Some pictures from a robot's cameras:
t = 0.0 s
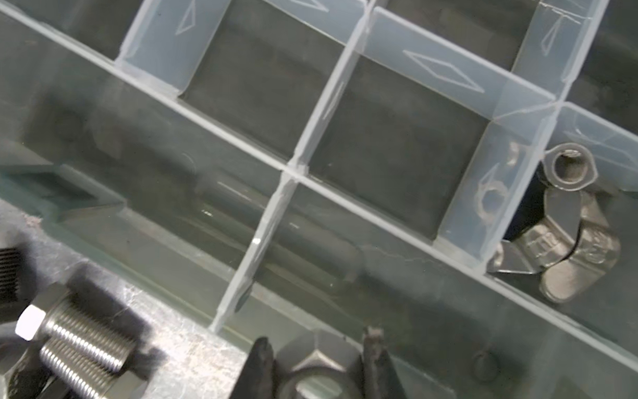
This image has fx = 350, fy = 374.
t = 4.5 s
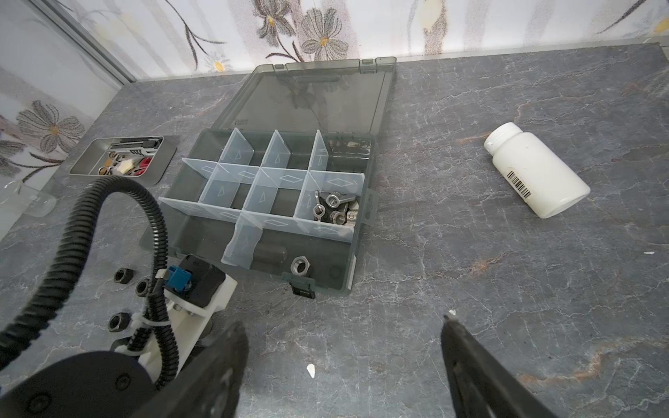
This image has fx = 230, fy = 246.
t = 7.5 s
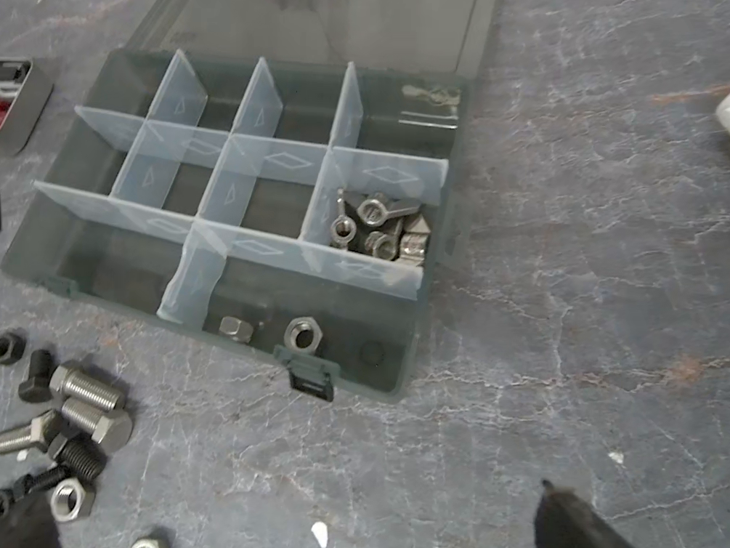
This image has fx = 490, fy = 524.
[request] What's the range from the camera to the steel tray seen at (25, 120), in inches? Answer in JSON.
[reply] {"result_in": 16.4}
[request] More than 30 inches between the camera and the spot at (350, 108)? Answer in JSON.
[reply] {"result": false}
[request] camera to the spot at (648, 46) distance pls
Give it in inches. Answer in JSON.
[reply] {"result_in": 14.5}
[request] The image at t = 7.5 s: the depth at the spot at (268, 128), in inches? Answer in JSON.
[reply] {"result_in": 14.6}
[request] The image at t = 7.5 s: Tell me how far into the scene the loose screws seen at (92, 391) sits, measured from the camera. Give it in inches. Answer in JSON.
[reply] {"result_in": 12.4}
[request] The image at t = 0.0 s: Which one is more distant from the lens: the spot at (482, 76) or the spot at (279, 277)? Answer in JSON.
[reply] {"result": "spot at (279, 277)"}
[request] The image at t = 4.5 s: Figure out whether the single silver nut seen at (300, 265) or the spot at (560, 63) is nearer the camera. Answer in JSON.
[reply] {"result": "single silver nut seen at (300, 265)"}
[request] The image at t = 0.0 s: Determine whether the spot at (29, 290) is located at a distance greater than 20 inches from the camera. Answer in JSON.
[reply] {"result": false}
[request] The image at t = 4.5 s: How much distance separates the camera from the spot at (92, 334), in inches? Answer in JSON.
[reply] {"result_in": 13.0}
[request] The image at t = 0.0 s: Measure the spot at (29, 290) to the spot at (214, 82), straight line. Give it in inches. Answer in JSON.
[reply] {"result_in": 5.6}
